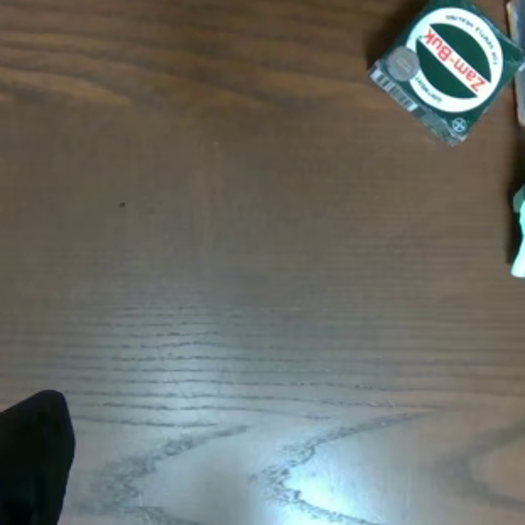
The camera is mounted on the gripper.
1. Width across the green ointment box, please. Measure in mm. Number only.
60
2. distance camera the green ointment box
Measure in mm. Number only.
295
